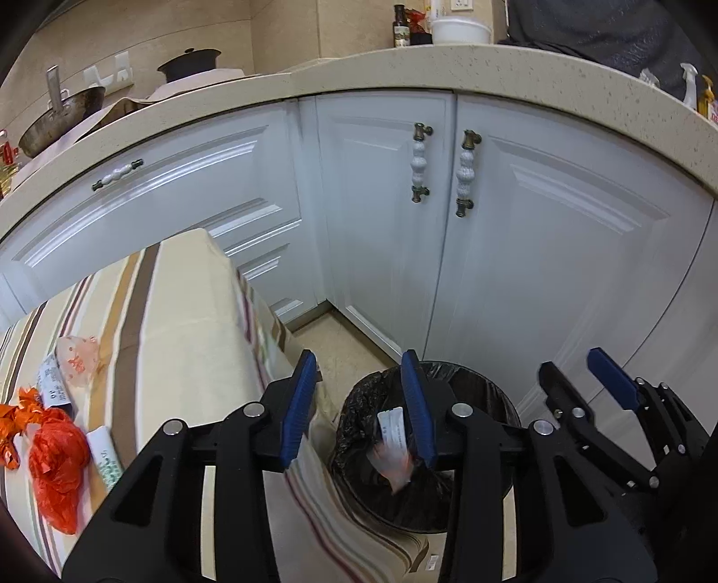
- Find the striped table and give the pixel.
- [180, 314]
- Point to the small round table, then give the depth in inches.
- I don't see any small round table in this image.
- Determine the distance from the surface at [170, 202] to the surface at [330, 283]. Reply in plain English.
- The distance is about 20.4 in.
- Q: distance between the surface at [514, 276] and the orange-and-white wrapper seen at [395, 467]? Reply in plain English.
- 12.8 in
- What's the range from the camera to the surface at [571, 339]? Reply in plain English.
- Estimated at 11.7 in.
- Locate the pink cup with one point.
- There isn't a pink cup in this view.
